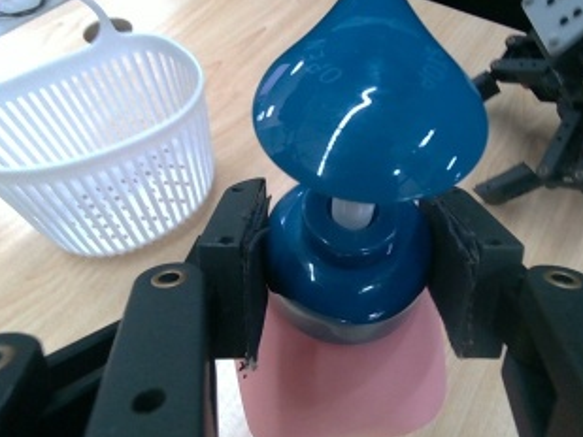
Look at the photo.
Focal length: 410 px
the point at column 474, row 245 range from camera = 3 inches.
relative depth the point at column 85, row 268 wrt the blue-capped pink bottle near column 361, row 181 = 9 inches.
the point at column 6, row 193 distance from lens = 9 inches.
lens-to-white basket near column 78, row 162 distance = 8 inches.
